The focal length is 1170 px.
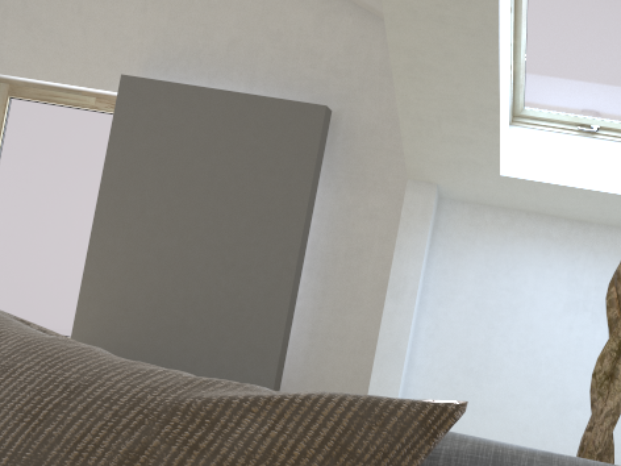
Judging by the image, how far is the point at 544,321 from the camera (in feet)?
24.6

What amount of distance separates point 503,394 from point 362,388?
1386 millimetres

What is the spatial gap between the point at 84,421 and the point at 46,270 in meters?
8.75

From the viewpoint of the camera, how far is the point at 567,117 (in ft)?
23.5

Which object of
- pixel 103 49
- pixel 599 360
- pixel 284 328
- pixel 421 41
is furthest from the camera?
pixel 103 49

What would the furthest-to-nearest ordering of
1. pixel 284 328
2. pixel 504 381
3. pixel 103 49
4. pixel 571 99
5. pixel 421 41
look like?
pixel 103 49 → pixel 284 328 → pixel 504 381 → pixel 571 99 → pixel 421 41

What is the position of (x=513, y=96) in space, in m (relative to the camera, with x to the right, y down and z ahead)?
(1.24, -0.83, 7.10)

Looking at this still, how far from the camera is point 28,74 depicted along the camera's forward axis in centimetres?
946

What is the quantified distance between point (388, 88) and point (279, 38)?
0.94 metres

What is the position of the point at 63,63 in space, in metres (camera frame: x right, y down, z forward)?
(-1.93, -1.32, 9.39)

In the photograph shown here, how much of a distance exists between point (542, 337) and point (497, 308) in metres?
0.35

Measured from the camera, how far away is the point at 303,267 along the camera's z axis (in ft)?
28.8

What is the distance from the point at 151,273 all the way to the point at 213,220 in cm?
61

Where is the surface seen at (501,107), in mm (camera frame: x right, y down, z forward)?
(1100, -719, 6692)

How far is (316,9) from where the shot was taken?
353 inches

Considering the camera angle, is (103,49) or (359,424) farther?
(103,49)

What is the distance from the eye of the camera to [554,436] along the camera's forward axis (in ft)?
24.3

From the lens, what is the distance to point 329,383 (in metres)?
8.63

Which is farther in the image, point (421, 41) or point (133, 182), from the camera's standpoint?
point (133, 182)

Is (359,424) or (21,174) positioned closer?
(359,424)

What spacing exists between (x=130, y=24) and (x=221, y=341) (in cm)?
264

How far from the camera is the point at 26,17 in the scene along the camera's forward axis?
31.2ft

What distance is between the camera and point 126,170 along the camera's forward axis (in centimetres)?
884
